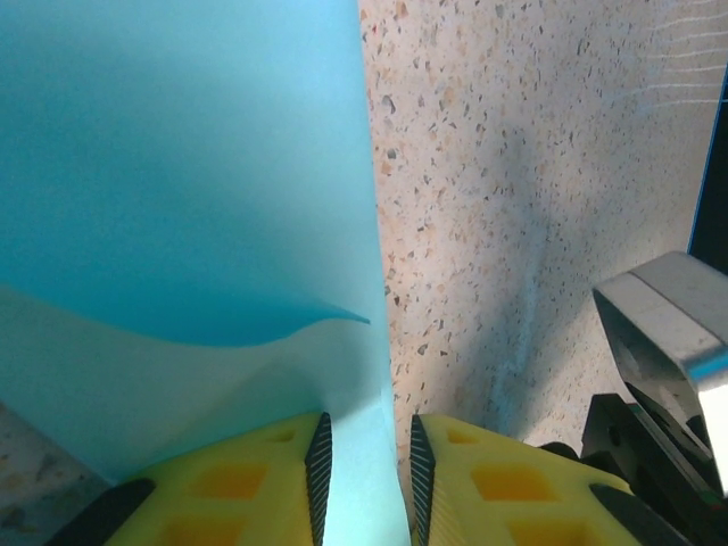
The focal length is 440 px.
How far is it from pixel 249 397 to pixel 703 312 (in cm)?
9.4

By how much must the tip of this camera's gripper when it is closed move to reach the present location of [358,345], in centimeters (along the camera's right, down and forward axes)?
(-0.2, -1.7, 0.9)

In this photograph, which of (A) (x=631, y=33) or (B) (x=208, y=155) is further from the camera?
(A) (x=631, y=33)

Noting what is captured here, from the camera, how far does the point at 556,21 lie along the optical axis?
0.146m

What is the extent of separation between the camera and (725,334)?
0.085 meters

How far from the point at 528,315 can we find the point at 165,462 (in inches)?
5.76

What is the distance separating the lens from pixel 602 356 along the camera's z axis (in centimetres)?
28.2

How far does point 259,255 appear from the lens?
0.258ft

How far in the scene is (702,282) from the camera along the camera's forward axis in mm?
98

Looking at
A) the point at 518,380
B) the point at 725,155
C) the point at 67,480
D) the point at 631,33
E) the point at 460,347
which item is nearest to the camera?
the point at 67,480

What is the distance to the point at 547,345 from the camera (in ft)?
0.659

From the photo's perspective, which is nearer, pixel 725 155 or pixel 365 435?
pixel 365 435

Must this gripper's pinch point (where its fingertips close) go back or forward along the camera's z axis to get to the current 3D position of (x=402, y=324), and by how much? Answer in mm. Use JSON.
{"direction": "forward", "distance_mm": 22}

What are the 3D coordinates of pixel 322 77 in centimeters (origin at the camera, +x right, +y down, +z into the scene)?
(-0.8, -3.6, 8.1)

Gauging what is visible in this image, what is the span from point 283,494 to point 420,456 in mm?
29

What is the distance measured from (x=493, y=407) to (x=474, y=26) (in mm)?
129

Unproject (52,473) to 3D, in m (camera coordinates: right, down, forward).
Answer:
(-0.043, 0.028, 0.061)

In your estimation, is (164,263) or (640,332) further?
(640,332)

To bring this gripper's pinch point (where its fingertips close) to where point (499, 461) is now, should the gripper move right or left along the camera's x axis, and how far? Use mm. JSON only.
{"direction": "right", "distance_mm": 20}

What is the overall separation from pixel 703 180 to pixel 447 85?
548 mm

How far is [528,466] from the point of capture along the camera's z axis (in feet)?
0.222

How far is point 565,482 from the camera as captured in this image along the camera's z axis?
2.47 inches

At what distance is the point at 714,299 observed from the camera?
93mm

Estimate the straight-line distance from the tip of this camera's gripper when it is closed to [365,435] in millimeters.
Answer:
18

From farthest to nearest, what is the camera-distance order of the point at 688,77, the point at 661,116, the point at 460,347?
the point at 688,77 > the point at 661,116 > the point at 460,347

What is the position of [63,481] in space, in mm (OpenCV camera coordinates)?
(-43, 30, 62)

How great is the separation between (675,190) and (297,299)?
39.0 centimetres
